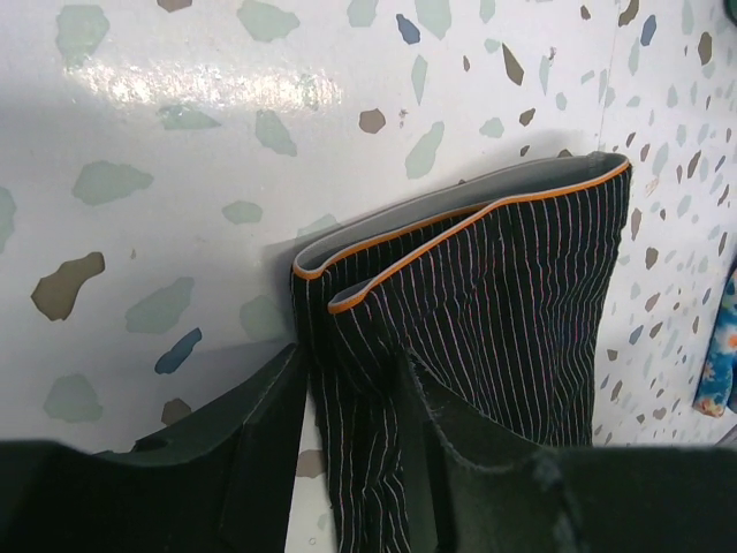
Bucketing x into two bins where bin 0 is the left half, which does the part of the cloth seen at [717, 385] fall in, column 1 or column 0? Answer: Column 1.
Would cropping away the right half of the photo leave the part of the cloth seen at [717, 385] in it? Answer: No.
